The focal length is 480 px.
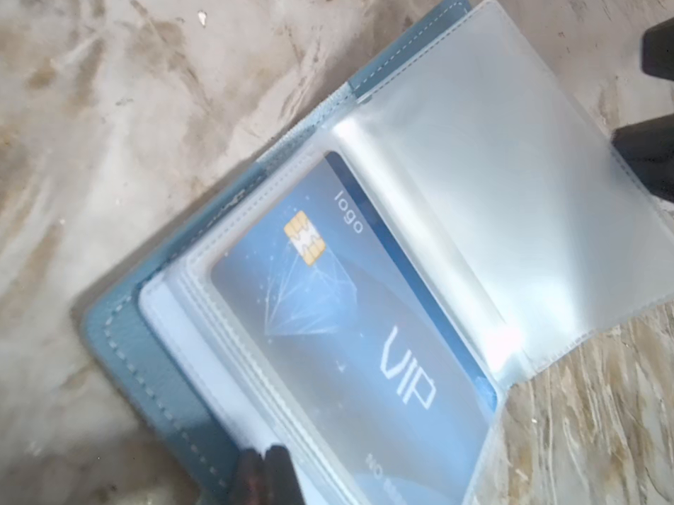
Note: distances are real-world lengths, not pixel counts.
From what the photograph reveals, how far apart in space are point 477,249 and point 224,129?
0.079 meters

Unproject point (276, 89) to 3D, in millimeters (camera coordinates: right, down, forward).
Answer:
(-18, -43, 130)

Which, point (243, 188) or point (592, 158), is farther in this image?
point (592, 158)

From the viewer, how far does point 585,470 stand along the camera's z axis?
19.6cm

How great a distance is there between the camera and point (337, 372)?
0.366 feet

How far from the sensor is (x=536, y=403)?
0.603ft

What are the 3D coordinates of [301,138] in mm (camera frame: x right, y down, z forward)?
(-10, -30, 129)

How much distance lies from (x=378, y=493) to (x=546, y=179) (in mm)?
89

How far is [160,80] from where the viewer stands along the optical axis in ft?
0.346

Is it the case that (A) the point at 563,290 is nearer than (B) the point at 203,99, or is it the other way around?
(B) the point at 203,99

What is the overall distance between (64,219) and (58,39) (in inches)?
1.47

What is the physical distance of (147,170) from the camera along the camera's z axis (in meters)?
0.099

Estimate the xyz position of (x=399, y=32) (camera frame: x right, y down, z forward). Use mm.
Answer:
(22, -78, 179)

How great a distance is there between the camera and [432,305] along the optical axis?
0.140 meters

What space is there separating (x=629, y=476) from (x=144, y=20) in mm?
235

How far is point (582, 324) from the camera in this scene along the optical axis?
0.150 m

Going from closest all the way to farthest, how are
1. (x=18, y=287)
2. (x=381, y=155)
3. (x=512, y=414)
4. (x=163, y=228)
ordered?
1. (x=18, y=287)
2. (x=163, y=228)
3. (x=381, y=155)
4. (x=512, y=414)

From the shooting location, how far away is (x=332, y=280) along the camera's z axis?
0.117m

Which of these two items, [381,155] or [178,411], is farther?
[381,155]

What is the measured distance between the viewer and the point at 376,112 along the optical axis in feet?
0.451

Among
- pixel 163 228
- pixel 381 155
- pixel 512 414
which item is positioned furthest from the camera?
pixel 512 414

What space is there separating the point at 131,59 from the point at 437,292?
0.100 meters

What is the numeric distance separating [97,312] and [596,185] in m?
0.130
